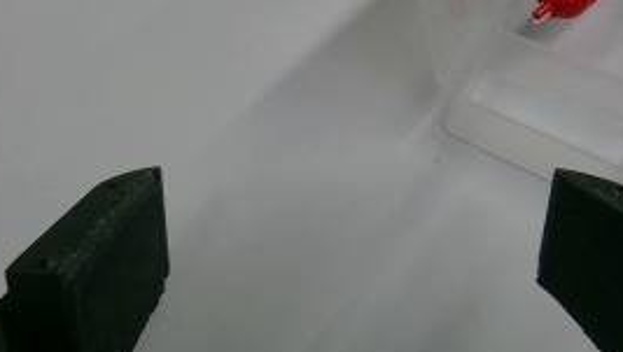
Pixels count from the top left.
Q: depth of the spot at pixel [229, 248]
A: The depth is 16.3 cm.
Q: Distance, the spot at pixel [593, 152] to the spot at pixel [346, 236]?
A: The distance is about 10.0 cm.
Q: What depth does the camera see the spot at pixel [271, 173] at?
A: It's roughly 17.9 cm from the lens.
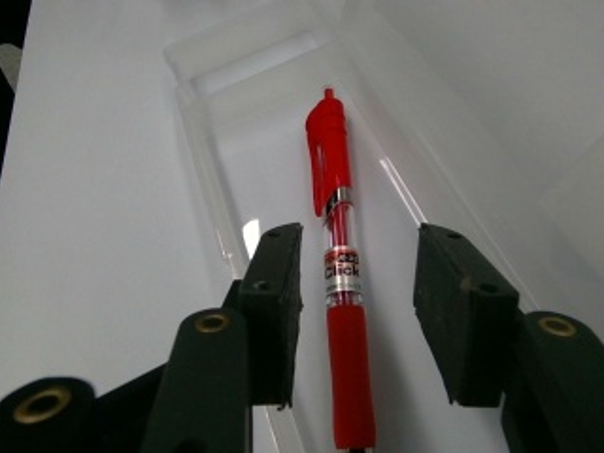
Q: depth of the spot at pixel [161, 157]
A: The depth is 18.6 cm.
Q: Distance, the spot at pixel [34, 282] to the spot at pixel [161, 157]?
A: The distance is about 7.2 cm.
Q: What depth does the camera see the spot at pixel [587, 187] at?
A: It's roughly 13.5 cm from the lens.
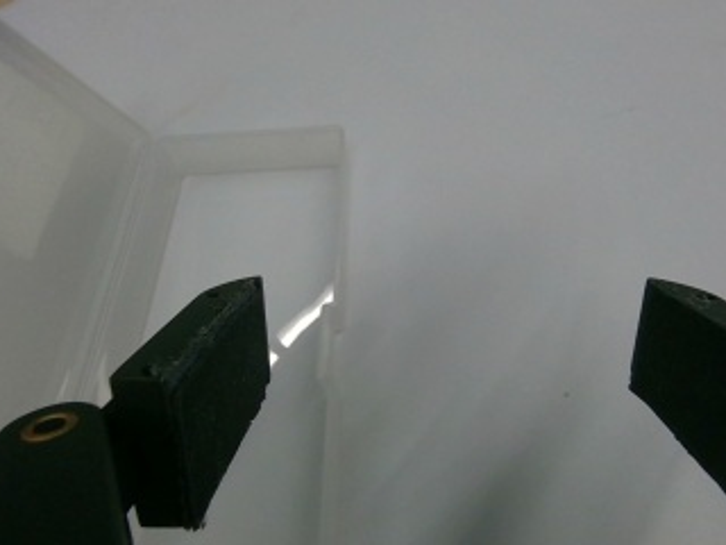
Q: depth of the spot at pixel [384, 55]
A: The depth is 23.6 cm.
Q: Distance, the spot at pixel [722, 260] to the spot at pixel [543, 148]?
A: The distance is about 7.8 cm.
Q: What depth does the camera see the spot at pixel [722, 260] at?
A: It's roughly 15.9 cm from the lens.
